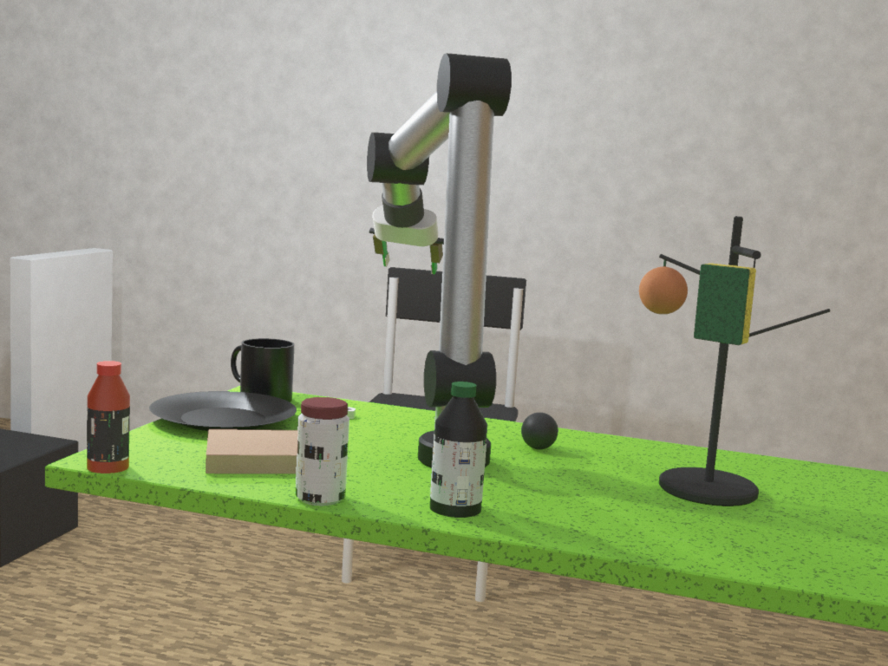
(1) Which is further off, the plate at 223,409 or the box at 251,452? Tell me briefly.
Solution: The plate is further away.
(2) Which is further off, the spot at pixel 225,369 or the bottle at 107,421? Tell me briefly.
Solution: The spot at pixel 225,369 is further away.
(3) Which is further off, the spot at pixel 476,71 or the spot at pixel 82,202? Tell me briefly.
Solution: The spot at pixel 82,202 is further away.
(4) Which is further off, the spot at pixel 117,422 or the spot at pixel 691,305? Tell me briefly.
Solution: The spot at pixel 691,305 is further away.
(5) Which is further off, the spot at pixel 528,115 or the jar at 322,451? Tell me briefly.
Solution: The spot at pixel 528,115 is further away.
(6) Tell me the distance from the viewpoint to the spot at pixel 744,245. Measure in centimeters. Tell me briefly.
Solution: I'd estimate 365 cm.
